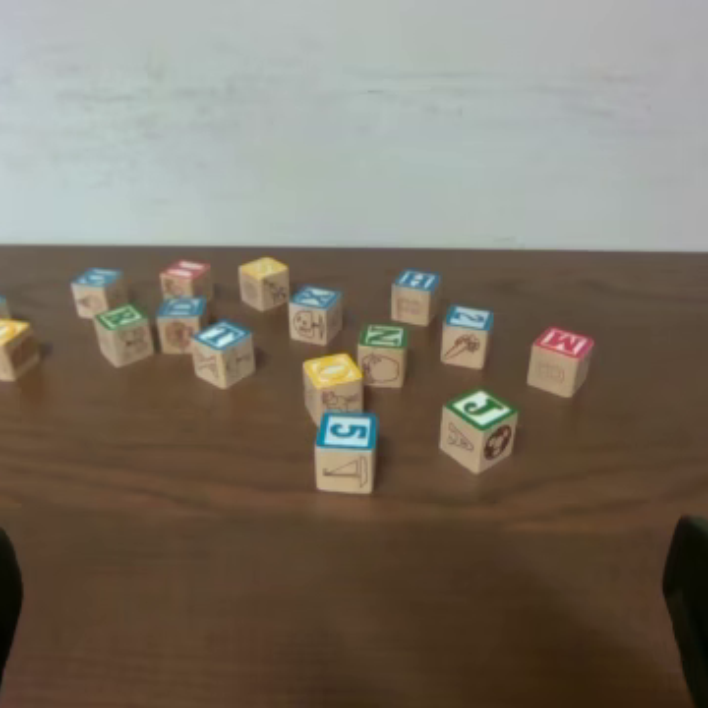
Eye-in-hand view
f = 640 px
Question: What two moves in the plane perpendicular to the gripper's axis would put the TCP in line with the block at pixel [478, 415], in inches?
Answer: Move the gripper 3 inches to the right and 4 inches down.

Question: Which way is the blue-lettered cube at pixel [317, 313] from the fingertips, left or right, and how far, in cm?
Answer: Estimate: 1 centimeter to the left.

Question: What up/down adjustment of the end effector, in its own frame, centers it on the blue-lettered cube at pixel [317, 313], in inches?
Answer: Move 4 inches down.

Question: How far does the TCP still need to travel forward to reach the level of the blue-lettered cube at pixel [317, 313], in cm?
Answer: Looks like 35 centimeters.

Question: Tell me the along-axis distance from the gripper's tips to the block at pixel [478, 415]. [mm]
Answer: About 227 millimeters.

